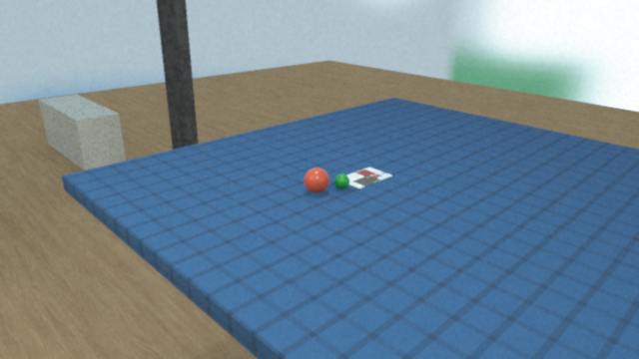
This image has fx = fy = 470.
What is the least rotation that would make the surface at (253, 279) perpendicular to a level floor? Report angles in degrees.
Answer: 90°
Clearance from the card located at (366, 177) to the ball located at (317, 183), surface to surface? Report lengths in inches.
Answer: 2 in
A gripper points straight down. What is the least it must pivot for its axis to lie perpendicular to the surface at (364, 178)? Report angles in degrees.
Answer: 0°
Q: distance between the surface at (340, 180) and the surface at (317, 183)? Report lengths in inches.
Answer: 2 in
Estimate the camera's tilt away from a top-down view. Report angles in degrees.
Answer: 67°
